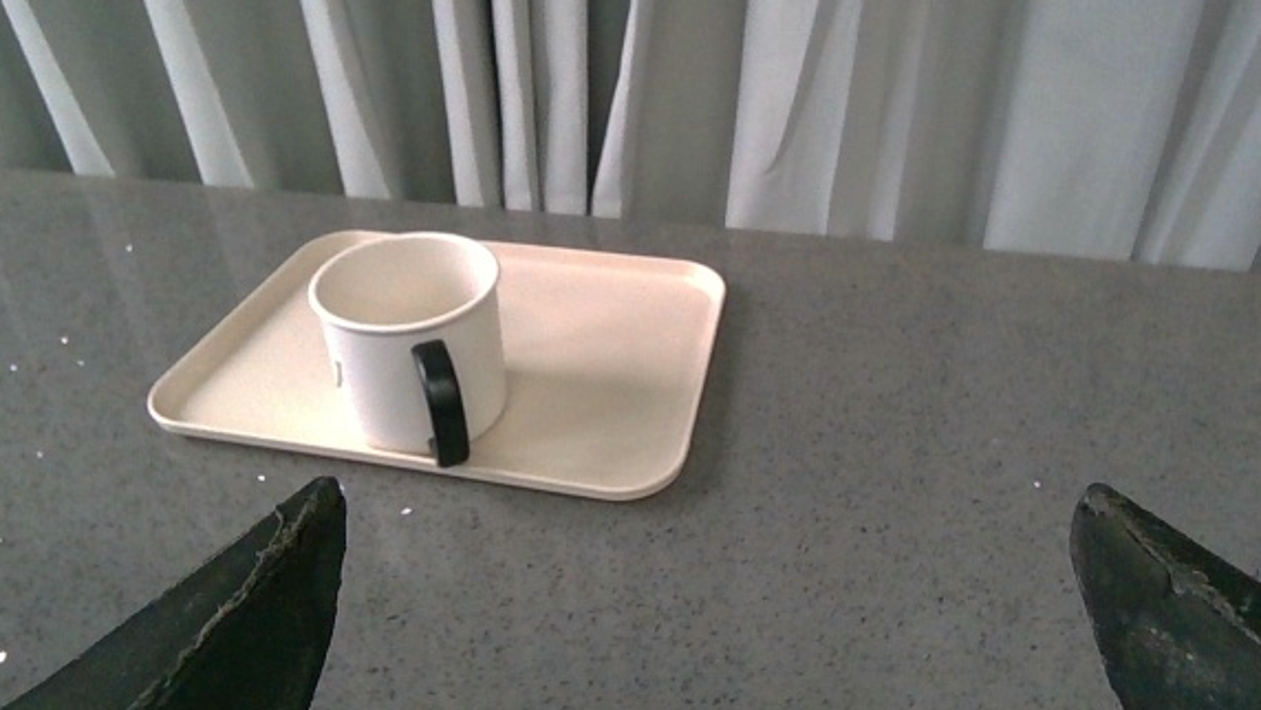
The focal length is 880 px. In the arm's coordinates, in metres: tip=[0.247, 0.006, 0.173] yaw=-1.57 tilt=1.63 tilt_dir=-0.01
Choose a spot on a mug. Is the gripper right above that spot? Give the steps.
Mug: at (404, 305)
Spot straight below the gripper: below the image
Error right in the image ≈ -0.142 m
Error up in the image ≈ 0.362 m
Image right, in the arm's axes = (cos(yaw), sin(yaw)) = (cos(-1.57), sin(-1.57)) = (0.001, -1.000)
Image up, in the arm's axes = (-sin(yaw), cos(yaw)) = (1.000, 0.001)
Move = error right × image right + error up × image up = -0.142 × (0.001, -1.000) + 0.362 × (1.000, 0.001) = (0.362, 0.142) m
Goal = tip + move = (0.247, 0.006) + (0.362, 0.142) = (0.609, 0.148) m
Distance to move = √(0.362² + 0.142²) = 0.389 m
Lined up (within 0.02 m)? 0.389 ≥ 0.02, so no
